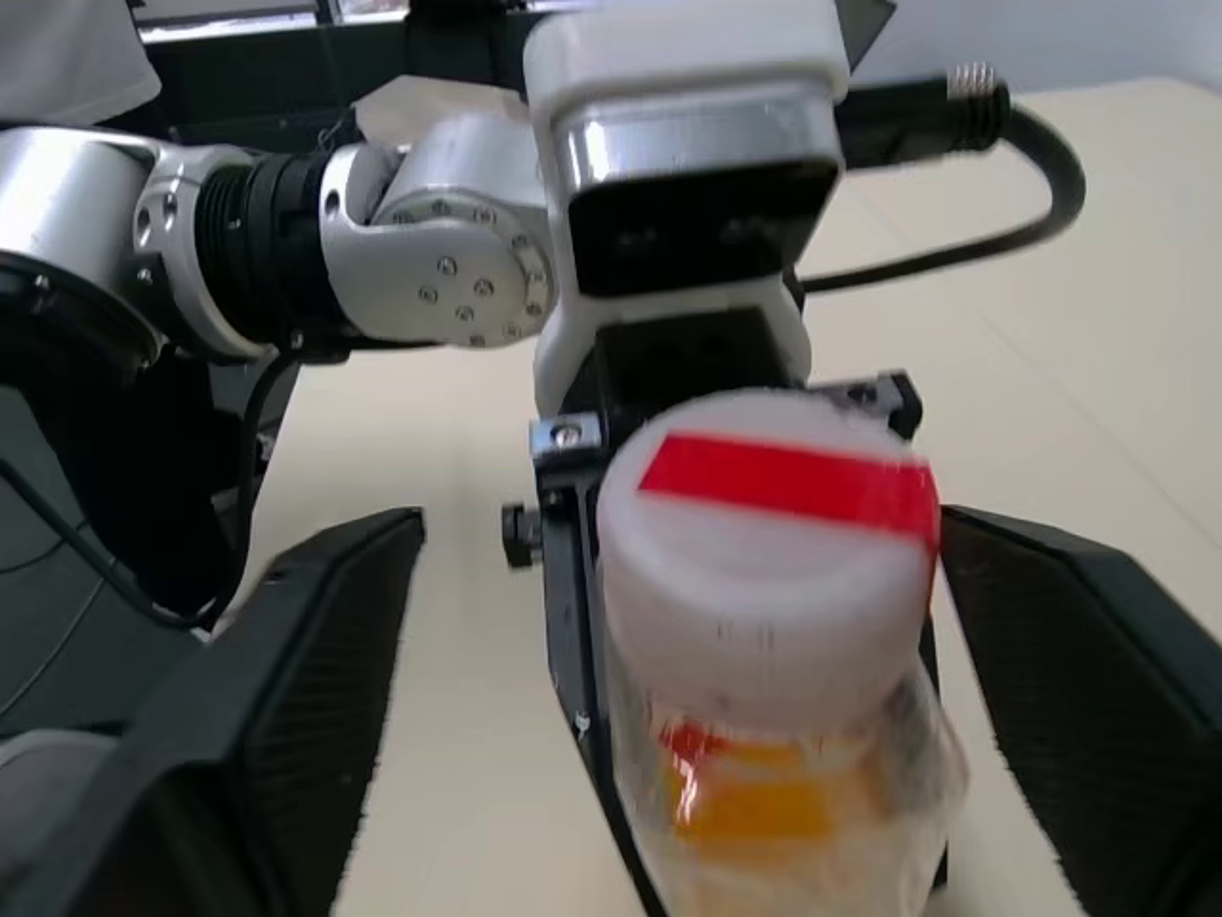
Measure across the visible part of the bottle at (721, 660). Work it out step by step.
Real span ≈ 3.9 cm
Opposite edges: (608, 669), (917, 647)
Span in pixels = sqrt((917 - 608)^2 + (669 - 647)^2) = 310 px
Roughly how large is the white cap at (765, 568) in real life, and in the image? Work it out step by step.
Real span ≈ 4.3 cm
Opposite edges: (756, 728), (775, 392)
Span in pixels = sqrt((775 - 756)^2 + (728 - 392)^2) = 337 px
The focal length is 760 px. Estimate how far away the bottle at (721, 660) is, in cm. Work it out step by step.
Depth = focal length * real span / span in pixels = 760 * 3.9 / 310 = 9.6 cm
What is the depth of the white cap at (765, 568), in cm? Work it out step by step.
Depth = focal length * real span / span in pixels = 760 * 4.3 / 337 = 9.7 cm
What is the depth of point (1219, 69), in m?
0.658
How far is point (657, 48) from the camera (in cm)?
10.0
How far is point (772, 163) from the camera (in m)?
0.101
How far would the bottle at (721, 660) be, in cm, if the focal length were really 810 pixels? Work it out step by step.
Depth = focal length * real span / span in pixels = 810 * 3.9 / 310 = 10.2 cm
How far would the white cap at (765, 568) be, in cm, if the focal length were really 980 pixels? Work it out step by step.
Depth = focal length * real span / span in pixels = 980 * 4.3 / 337 = 12.5 cm
